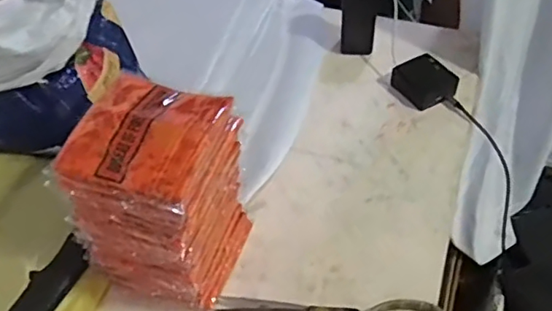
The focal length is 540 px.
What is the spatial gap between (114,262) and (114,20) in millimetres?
357

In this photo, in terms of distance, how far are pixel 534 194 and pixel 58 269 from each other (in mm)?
952

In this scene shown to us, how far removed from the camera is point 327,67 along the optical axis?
895 mm

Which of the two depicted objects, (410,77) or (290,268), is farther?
(410,77)

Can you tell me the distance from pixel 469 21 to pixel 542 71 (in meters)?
0.222

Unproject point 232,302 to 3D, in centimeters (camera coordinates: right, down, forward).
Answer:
(-4.9, 16.6, 61.8)

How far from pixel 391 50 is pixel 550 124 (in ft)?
1.429

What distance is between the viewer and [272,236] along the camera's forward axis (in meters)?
0.684

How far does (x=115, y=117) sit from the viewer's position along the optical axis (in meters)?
0.504

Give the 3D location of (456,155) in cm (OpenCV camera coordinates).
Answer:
(25.1, 0.0, 75.1)

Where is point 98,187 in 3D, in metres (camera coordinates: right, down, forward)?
(-0.154, 0.028, 0.475)

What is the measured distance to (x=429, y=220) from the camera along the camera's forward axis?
69.5 centimetres

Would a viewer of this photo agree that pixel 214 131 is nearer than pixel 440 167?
Yes

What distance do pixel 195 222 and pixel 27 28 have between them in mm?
287

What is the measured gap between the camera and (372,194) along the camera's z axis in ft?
2.365

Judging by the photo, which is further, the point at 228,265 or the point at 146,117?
the point at 228,265

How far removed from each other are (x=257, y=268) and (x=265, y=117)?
0.804 ft

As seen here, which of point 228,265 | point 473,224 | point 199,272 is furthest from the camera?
point 473,224

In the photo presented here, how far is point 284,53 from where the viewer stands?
89.8 cm

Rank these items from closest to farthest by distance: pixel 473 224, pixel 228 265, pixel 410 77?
pixel 228 265 → pixel 410 77 → pixel 473 224

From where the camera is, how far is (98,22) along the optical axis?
0.743m

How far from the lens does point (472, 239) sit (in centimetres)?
105.7

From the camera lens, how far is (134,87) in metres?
0.535
